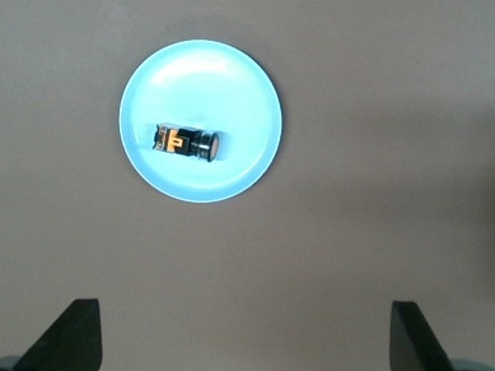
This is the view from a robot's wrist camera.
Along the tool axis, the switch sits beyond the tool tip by 15.1in.
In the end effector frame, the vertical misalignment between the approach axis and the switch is 1.1in up.
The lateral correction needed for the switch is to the left.
